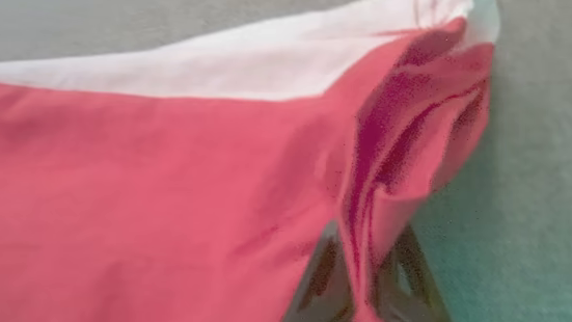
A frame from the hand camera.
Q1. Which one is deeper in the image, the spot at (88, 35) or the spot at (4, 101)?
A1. Ranking the spot at (4, 101) and the spot at (88, 35) by depth, the farther comes out as the spot at (88, 35).

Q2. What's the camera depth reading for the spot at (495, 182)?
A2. The depth of the spot at (495, 182) is 128 millimetres.

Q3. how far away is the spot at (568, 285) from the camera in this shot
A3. Judging by eye, the spot at (568, 285) is 107 millimetres from the camera.

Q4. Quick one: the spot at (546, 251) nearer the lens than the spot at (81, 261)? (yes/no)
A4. Yes.

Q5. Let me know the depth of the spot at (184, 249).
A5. The distance between the lens and the spot at (184, 249) is 135 millimetres.

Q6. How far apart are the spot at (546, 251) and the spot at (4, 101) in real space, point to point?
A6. The direct distance between the spot at (546, 251) and the spot at (4, 101) works out to 177 millimetres.

